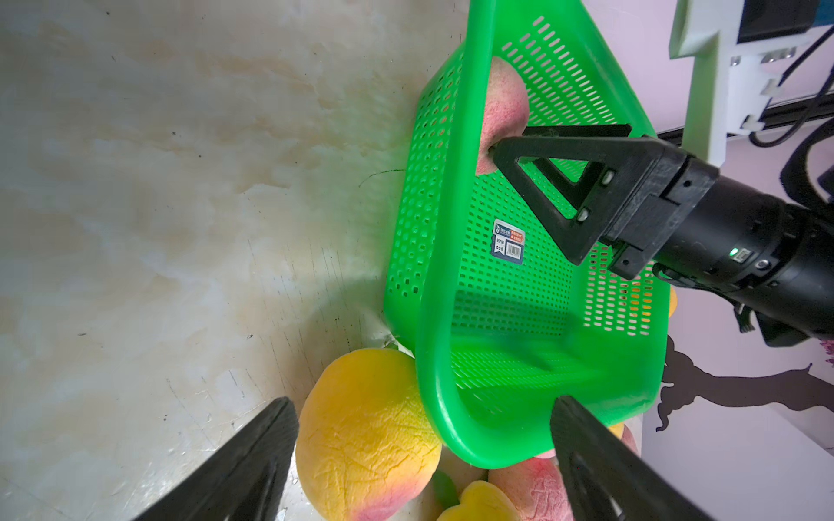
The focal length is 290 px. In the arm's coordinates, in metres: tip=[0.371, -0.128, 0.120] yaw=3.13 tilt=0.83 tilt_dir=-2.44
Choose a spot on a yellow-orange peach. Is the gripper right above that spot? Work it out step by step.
Yellow-orange peach: at (365, 433)
Where the gripper would land: (308, 345)
Offset right in the image ≈ 0.004 m
Offset up in the image ≈ -0.024 m
Image right, in the arm's axes = (cos(yaw), sin(yaw)) = (cos(3.13), sin(3.13)) = (-1.000, 0.012)
Image up, in the arm's axes = (-sin(yaw), cos(yaw)) = (-0.012, -1.000)
Move = offset right · image right + offset up · image up = 0.004 · (-1.000, 0.012) + (-0.024) · (-0.012, -1.000) = (-0.004, 0.024) m
Goal = tip + move = (0.371, -0.128) + (-0.004, 0.024) = (0.367, -0.104) m
Length of the move = √((-0.004)² + 0.024²) = 0.024 m
Lined up (within 0.02 m)? 0.024 ≥ 0.02, so no
